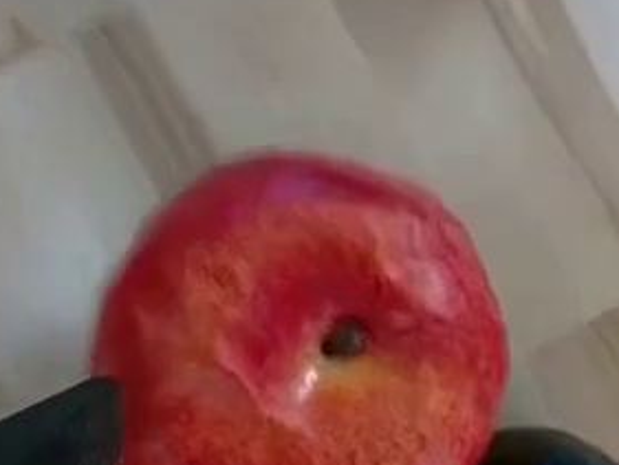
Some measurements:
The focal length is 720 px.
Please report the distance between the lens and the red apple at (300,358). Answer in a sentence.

The red apple at (300,358) appears at a camera distance of 11.4cm.

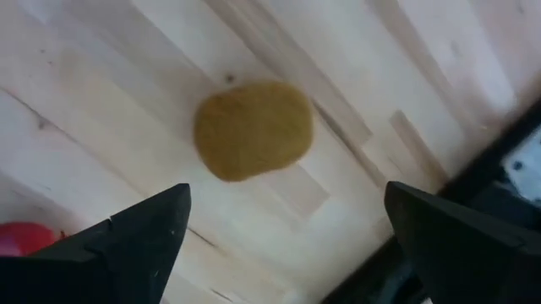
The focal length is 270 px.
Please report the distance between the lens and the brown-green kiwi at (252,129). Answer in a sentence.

The brown-green kiwi at (252,129) appears at a camera distance of 14.6cm.

